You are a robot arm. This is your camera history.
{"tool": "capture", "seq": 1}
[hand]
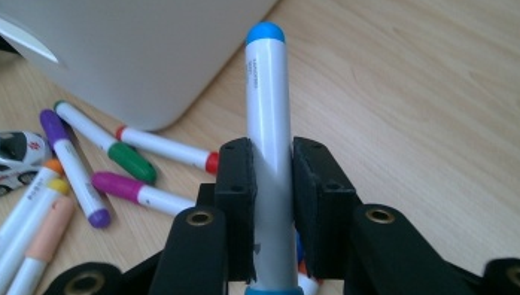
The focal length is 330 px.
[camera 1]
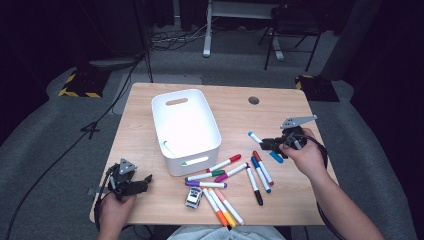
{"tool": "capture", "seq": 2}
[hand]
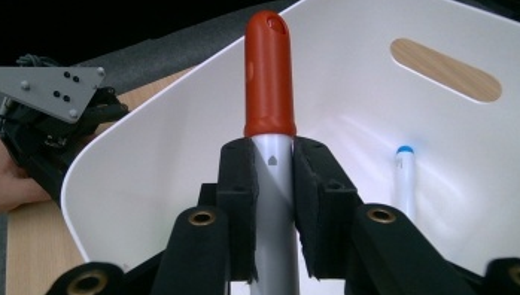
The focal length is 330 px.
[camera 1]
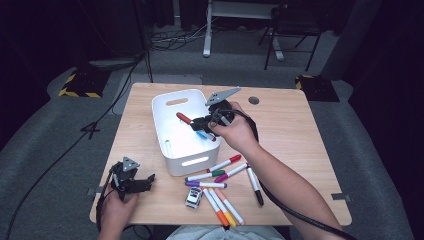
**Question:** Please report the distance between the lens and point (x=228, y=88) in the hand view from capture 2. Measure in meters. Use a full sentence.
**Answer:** In camera coordinates, point (x=228, y=88) in the hand view from capture 2 has a depth of 0.227 m.

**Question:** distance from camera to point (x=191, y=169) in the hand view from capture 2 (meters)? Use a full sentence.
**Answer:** The estimated depth of point (x=191, y=169) in the hand view from capture 2 from the camera is 0.247 m.

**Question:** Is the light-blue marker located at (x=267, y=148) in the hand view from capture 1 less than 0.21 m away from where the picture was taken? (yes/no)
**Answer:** yes

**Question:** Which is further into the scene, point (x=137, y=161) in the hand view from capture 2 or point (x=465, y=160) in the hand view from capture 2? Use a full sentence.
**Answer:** For point (x=137, y=161) in the hand view from capture 2 versus point (x=465, y=160) in the hand view from capture 2, the deeper object is point (x=465, y=160) in the hand view from capture 2.

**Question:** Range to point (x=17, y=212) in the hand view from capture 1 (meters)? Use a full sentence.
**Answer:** The camera depth at point (x=17, y=212) in the hand view from capture 1 is 0.236 m.

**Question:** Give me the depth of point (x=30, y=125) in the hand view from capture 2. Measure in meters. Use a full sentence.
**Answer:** The camera is separated from point (x=30, y=125) in the hand view from capture 2 by 0.247 m.

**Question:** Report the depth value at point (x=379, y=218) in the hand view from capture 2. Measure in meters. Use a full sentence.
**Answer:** The distance from the camera to point (x=379, y=218) in the hand view from capture 2 is 0.070 m.

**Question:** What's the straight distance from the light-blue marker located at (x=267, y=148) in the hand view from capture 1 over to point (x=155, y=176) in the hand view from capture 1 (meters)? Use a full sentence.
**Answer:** The 3D distance between the light-blue marker located at (x=267, y=148) in the hand view from capture 1 and point (x=155, y=176) in the hand view from capture 1 comes to 0.172 m.

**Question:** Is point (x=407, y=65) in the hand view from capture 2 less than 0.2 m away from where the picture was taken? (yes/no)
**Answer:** no

